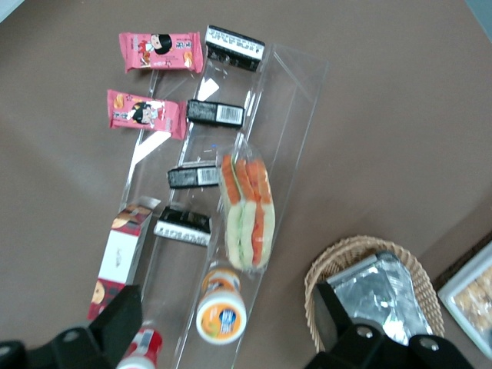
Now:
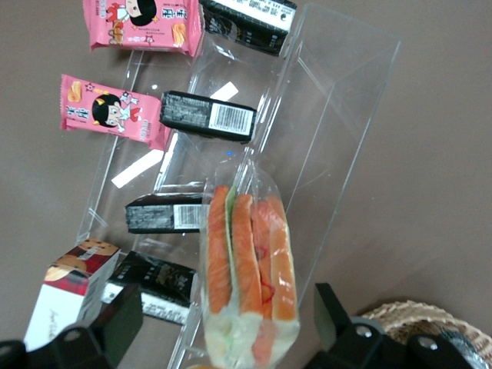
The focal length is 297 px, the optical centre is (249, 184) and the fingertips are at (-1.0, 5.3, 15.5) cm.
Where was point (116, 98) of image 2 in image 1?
[147, 104]
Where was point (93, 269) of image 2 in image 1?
[141, 220]
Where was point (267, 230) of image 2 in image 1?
[256, 174]
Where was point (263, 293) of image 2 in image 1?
[255, 196]
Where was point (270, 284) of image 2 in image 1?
[259, 194]
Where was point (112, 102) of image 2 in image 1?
[145, 107]
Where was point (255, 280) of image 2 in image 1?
[251, 193]
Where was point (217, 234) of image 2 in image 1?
[229, 176]
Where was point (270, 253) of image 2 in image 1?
[258, 183]
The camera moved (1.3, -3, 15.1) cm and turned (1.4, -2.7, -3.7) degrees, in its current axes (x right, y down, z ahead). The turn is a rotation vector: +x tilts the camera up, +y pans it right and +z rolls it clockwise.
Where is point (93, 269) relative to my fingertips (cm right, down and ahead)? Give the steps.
Same point in image 1: (141, 220)
Lens distortion: small
With the camera's turn undone = (141, 220) rotated by (-1.4, 2.7, 3.7) degrees = (154, 220)
Disparity in x = 154 - 93 = 61 px
Pixels from centre = 154 - 249 = -95 px
Depth = (focal length · move right - pixels from centre · move ahead) / disparity = (297 · 1.3 - (-95) · 15.1) / 61 = (386.1 - (-1434.5)) / 61 = 1820.6 / 61 = 29.8 cm
Right of the camera ≈ -15.8 cm
Down from the camera ≈ 8.6 cm
From the fingertips = (right, down, depth) - fingertips = (-15.8, 8.6, 29.8) - (-1.0, 5.3, 15.5) = (-14.8, 3.3, 14.3) cm
Would closing now pinch that exact spot? no
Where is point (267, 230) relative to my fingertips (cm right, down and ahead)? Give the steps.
Same point in image 1: (256, 174)
Lens distortion: small
With the camera's turn undone = (256, 174) rotated by (-1.4, 2.7, 3.7) degrees = (270, 182)
Disparity in y = 182 - 230 = -48 px
Pixels from centre = 182 - 184 = -2 px
Depth = (focal length · move down - pixels from centre · move ahead) / disparity = (297 · (-3) - (-2) · 15.1) / (-48) = (-891 - (-30.2)) / (-48) = -860.8 / (-48) = 17.9 cm
Right of the camera = (x - centre x) · depth / focal length = (267 - 249) · 17.9 / 297 = 1.1 cm
Down from the camera = (y - centre y) · depth / focal length = (230 - 184) · 17.9 / 297 = 2.8 cm
From the fingertips = (right, down, depth) - fingertips = (1.1, 2.8, 17.9) - (-1.0, 5.3, 15.5) = (2.1, -2.5, 2.4) cm
Would closing now pinch that exact spot? no
